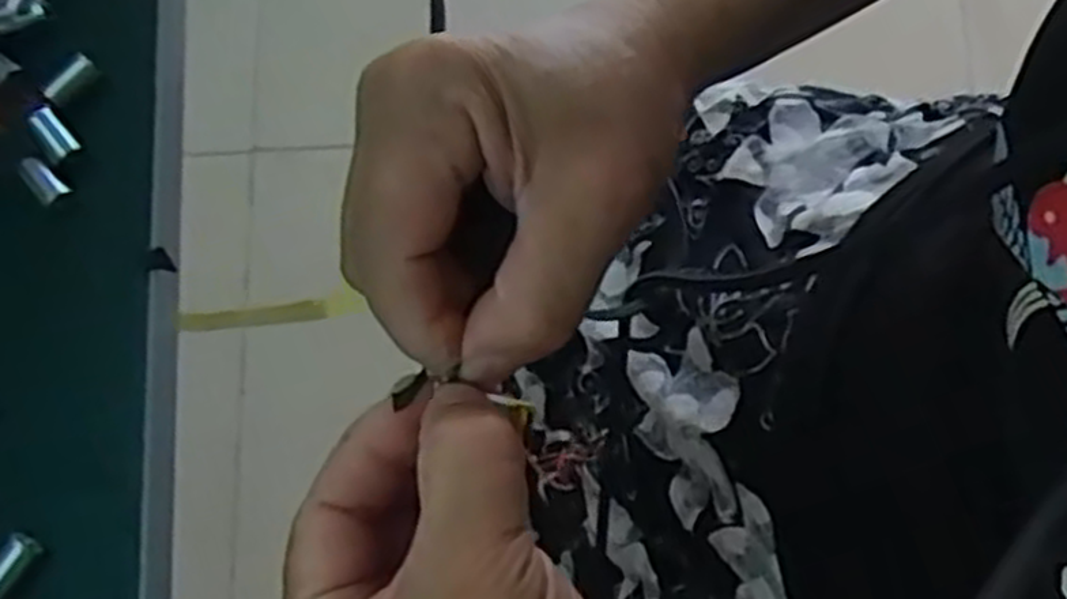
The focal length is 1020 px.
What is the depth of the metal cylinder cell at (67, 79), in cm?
35.7
